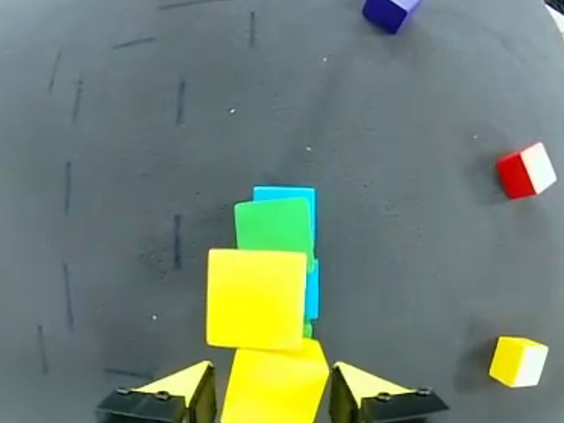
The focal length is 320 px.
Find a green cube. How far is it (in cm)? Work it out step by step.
Location: (276, 225)
Edges: (237, 234), (311, 234)
Apparent size = 311 - 237 = 74 px
Actual size ≈ 2.9 cm
Depth = focal length * actual size / apparent size = 320 * 2.9 / 74 = 12.5 cm
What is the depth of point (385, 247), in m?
0.184
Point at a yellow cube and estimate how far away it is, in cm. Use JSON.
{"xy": [519, 357], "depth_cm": 15.5}
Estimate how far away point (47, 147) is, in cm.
18.6
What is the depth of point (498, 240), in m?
0.183
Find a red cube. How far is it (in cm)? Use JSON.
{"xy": [525, 172], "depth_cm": 15.6}
